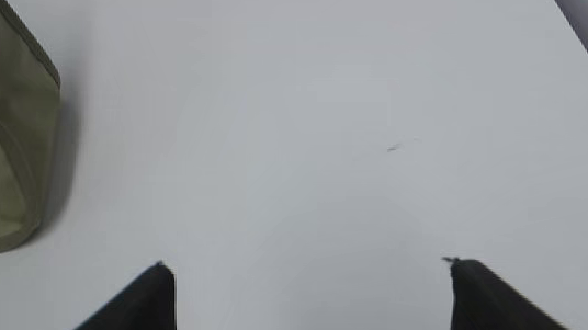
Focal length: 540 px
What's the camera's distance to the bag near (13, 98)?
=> I'd say 39.3 cm.
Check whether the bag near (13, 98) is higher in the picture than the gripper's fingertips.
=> Yes.
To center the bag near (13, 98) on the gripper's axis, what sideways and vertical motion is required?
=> Go 21.2 cm left and 2.6 cm down.
